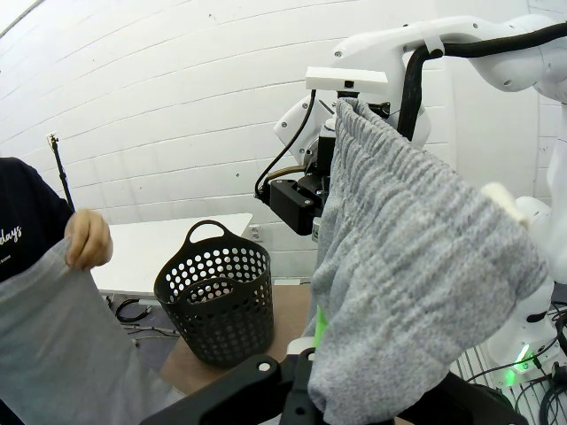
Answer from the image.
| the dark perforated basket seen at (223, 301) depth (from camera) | 53 centimetres. |
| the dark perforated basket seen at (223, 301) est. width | 27 centimetres. |
